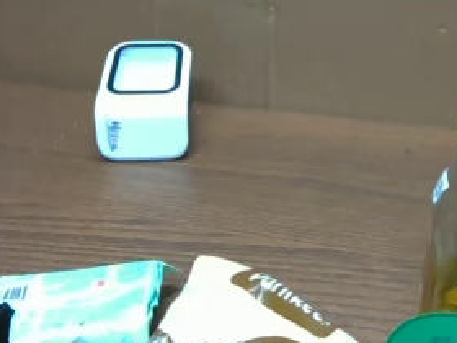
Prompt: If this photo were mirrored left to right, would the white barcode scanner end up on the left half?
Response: No.

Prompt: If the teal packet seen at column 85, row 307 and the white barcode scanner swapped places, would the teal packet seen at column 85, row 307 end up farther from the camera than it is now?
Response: Yes.

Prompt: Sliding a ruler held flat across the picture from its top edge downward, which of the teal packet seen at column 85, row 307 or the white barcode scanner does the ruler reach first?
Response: The white barcode scanner.

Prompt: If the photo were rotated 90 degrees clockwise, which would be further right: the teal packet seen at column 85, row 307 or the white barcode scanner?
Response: The white barcode scanner.

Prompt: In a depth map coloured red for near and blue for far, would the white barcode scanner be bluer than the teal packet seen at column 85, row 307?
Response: Yes.

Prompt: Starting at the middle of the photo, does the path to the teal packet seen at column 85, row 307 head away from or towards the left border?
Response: Towards.

